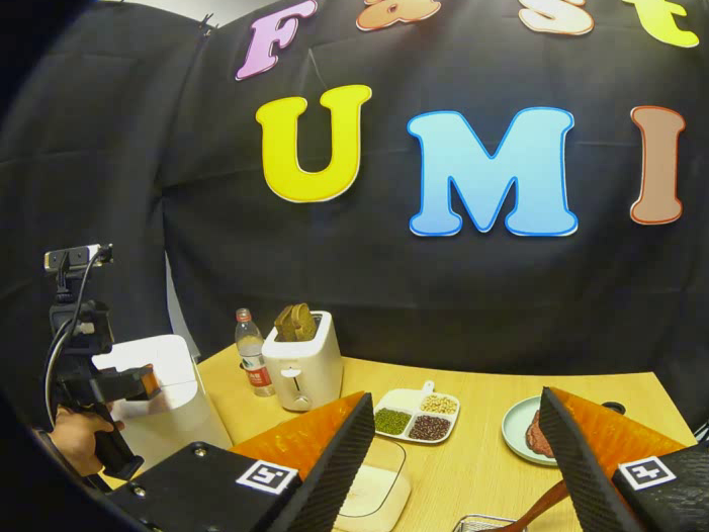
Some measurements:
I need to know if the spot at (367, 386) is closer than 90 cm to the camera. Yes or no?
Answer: yes
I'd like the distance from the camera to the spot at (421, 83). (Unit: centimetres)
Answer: It's roughly 61.7 cm from the lens.
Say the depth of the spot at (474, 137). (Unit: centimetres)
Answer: Somewhere near 58.7 cm.
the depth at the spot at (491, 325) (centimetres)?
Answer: About 65.0 cm from the camera.
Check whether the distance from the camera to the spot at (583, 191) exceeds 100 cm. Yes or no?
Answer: no
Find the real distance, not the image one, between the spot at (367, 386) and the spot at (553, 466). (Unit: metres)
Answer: Best guess: 0.432 m.
